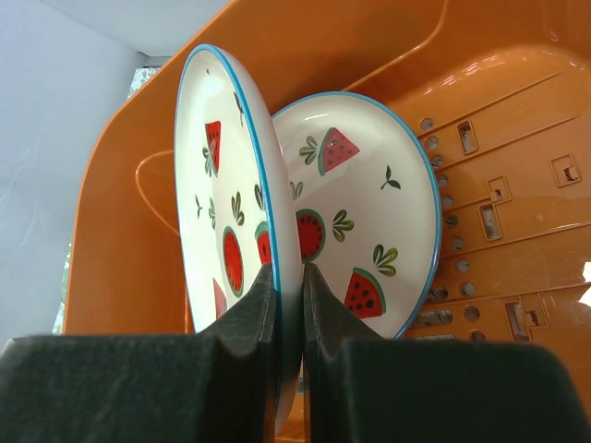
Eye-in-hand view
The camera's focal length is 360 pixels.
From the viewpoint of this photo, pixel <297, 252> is 11.3 centimetres away.
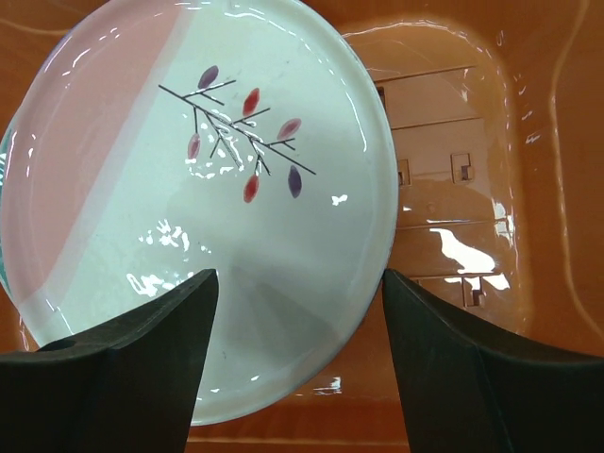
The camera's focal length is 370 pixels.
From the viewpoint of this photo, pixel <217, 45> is 17.3 centimetres away.
